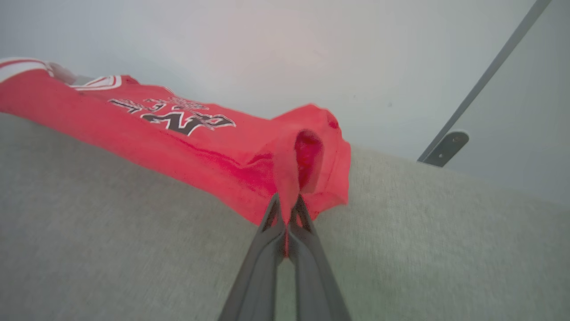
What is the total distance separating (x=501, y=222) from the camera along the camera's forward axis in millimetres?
176

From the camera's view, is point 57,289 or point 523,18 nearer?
point 57,289

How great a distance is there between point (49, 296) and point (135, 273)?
0.203 ft

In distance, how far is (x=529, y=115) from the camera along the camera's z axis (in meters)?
0.353

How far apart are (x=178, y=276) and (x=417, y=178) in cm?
22.4

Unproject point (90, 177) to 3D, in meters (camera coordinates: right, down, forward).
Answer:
(-0.200, 0.001, 0.219)

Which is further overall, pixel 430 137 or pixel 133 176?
pixel 430 137

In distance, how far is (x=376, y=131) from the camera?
416 millimetres

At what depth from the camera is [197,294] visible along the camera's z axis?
14.5 cm

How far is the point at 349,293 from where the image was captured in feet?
0.475

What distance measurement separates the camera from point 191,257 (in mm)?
162

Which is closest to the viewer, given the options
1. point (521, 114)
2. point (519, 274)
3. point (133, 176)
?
point (519, 274)

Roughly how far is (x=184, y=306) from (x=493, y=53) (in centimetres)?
42.8

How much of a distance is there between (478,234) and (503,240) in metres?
0.019

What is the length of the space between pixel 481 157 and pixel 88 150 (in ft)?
2.185

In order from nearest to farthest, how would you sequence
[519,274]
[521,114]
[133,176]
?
[519,274] → [133,176] → [521,114]

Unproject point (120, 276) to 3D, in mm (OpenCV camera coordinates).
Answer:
(-120, 72, 154)

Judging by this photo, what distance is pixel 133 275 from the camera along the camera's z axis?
15.5 cm

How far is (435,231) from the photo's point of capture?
0.565ft

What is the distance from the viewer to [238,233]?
0.174 metres

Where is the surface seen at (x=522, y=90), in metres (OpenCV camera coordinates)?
(0.374, -0.137, 0.329)

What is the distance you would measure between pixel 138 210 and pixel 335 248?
172 mm

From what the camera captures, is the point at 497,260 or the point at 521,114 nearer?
the point at 497,260
